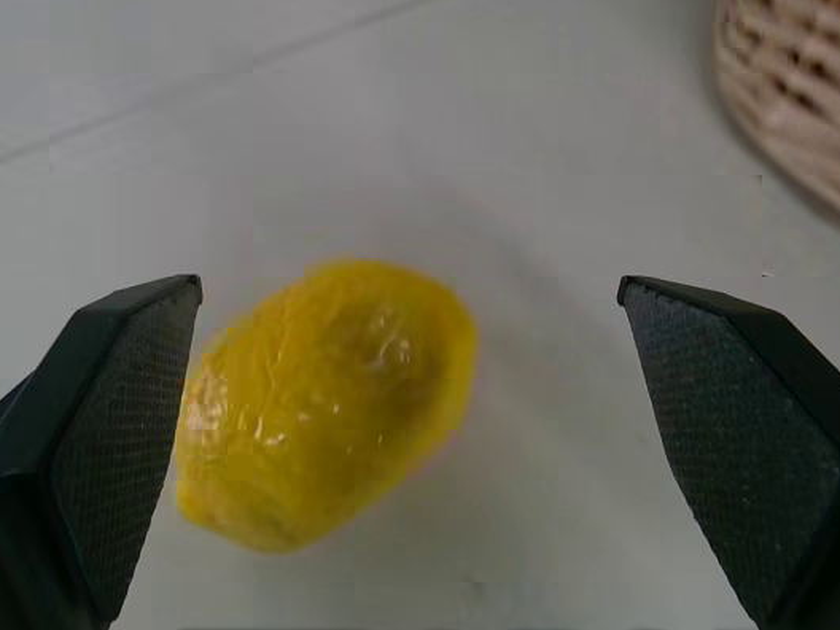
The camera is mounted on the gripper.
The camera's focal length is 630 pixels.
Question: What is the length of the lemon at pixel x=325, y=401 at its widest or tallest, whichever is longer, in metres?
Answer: 0.075 metres

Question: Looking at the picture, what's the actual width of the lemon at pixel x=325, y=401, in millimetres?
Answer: 48 millimetres

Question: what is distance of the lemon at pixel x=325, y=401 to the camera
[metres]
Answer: 0.126 metres

